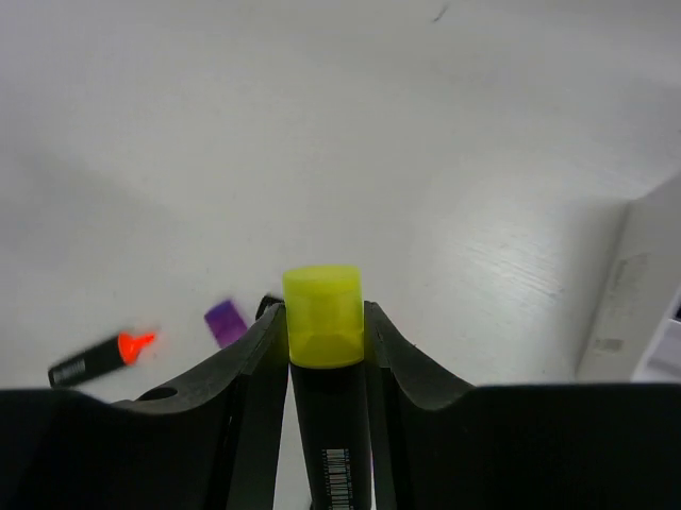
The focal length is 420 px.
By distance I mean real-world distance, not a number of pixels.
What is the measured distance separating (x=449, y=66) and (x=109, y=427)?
1.183 ft

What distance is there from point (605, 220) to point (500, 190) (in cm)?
7.5

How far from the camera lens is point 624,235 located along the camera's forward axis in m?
0.291

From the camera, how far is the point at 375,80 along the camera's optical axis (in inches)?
13.63

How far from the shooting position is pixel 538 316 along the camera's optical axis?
0.294 meters

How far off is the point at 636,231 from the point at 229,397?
11.43 inches

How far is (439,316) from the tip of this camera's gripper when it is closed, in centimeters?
17.6

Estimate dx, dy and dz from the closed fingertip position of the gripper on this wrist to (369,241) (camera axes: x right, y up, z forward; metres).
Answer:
(0.026, 0.032, 0.176)

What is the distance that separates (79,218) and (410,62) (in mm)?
320

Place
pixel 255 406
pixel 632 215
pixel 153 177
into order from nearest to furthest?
pixel 255 406
pixel 632 215
pixel 153 177

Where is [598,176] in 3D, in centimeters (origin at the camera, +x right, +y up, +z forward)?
(18.6, 5.9, 30.3)

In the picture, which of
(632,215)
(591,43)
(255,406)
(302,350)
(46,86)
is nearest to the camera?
(255,406)

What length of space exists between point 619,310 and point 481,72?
204 mm

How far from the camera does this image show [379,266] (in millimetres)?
320

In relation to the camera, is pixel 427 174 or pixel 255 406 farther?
pixel 427 174

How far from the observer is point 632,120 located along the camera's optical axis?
305 mm

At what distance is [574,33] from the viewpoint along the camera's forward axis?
1.060 feet

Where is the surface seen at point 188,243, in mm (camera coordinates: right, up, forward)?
(-129, 12, 352)

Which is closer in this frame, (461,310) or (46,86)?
(461,310)

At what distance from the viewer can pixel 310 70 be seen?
358 millimetres

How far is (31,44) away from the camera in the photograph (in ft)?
1.380

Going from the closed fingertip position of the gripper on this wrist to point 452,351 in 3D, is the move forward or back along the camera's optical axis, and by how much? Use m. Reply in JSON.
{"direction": "forward", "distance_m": 0.151}

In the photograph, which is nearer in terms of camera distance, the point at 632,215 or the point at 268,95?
the point at 632,215

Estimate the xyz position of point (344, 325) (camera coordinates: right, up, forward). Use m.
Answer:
(0.000, -0.021, 0.133)

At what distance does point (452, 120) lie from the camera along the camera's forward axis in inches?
12.94

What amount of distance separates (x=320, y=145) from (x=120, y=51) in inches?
8.98

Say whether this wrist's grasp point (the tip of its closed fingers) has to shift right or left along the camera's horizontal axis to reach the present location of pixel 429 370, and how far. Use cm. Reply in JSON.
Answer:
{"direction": "right", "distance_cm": 2.3}
